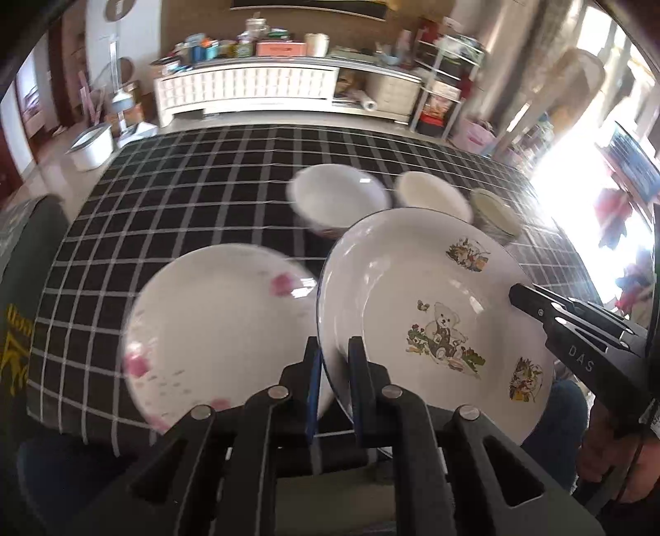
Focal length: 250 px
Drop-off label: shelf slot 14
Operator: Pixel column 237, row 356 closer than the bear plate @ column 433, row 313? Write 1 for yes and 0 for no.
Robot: 0
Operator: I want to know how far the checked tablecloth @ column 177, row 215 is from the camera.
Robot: That's 292 millimeters.
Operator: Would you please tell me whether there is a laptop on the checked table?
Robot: No, there is no laptop on the checked table.
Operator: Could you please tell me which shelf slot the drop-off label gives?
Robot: Shelf slot 14.
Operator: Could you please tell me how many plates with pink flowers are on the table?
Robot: There is one plate with pink flowers.
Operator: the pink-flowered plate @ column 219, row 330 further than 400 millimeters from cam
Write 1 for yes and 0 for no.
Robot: 0
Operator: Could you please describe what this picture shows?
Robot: A gripper is at a table with a black-and-white checked cover, where plates and bowls are set out in a home-like room with a low white cabinet in the background.
